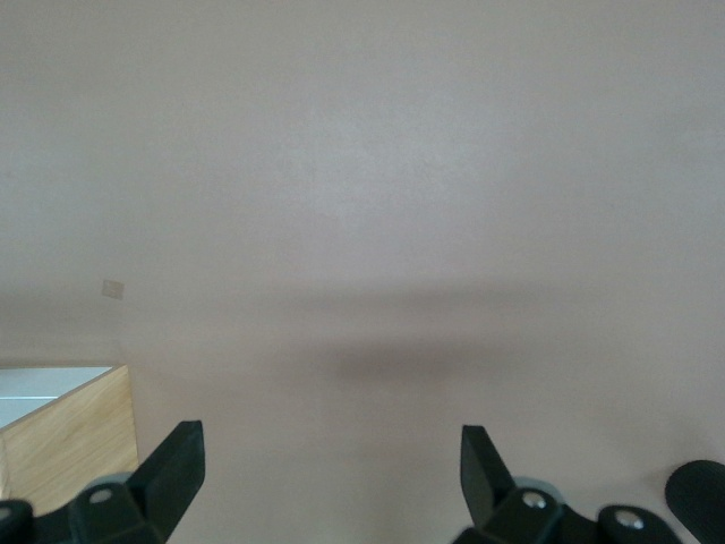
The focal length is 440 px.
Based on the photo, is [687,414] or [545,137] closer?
[545,137]

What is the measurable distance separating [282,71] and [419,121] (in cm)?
18.1

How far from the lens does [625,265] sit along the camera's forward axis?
0.554 metres

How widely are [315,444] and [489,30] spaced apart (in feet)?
1.900

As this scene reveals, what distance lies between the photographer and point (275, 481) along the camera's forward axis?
2.020 feet

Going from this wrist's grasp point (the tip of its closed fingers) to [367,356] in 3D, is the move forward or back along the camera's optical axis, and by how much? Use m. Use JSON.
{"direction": "forward", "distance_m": 0.421}

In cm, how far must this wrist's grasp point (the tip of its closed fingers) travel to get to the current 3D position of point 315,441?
47.7

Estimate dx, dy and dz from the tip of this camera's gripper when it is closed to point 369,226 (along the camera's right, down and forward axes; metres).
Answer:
(0.017, -0.121, 0.398)

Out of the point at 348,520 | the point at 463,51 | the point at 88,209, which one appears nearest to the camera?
the point at 463,51

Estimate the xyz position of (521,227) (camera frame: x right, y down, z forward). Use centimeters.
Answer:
(19.8, -5.9, 55.3)

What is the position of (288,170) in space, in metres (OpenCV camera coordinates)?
(-0.098, -0.131, 0.557)

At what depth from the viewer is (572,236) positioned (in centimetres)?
55.2

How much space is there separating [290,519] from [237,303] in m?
0.322

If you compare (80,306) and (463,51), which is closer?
(463,51)

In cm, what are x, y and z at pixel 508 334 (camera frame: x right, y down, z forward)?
(18.6, 8.0, 57.2)

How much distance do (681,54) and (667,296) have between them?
0.958 ft

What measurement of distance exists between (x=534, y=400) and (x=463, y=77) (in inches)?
16.73

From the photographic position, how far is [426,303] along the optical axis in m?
0.572

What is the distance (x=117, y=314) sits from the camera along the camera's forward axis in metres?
0.593

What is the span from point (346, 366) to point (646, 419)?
0.407m

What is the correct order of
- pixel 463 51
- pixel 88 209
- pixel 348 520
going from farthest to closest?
pixel 348 520 > pixel 88 209 > pixel 463 51

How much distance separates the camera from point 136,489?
0.381 ft

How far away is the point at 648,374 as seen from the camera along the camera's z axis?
22.48 inches

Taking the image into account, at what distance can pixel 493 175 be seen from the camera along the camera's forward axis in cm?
54.6

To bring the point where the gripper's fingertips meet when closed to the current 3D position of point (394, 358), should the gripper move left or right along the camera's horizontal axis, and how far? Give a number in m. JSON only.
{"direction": "right", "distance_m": 0.050}

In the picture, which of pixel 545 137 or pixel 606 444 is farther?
pixel 606 444

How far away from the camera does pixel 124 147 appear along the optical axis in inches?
22.15
